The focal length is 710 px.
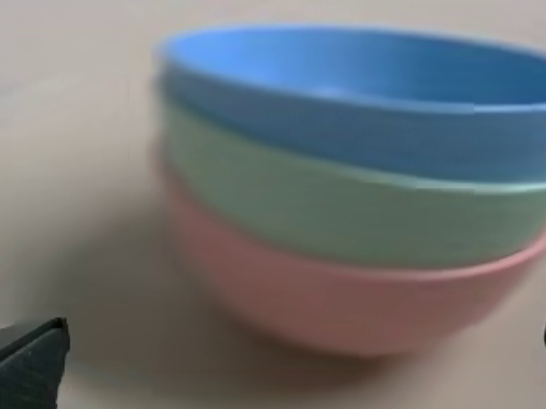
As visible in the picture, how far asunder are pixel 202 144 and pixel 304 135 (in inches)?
1.27

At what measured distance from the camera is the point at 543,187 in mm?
189

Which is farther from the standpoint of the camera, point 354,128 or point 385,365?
point 385,365

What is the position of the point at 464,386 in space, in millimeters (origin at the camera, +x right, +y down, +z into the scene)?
(60, 58, 221)

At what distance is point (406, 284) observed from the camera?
0.609ft

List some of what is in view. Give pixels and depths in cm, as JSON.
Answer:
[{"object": "pink bowl", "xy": [343, 293], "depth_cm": 18.9}, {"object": "green bowl", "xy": [369, 194], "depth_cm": 17.7}]

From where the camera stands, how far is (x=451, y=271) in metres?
0.188

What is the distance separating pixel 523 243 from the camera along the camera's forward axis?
0.646 feet

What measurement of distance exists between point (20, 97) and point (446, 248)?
270 mm

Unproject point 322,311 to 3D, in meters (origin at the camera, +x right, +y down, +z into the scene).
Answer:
(0.014, 0.030, 0.195)

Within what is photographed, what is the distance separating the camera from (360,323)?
0.196 meters

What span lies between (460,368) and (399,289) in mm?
58

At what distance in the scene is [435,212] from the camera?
17.9 centimetres

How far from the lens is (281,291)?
197mm

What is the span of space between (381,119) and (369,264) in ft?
0.126

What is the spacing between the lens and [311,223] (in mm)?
185
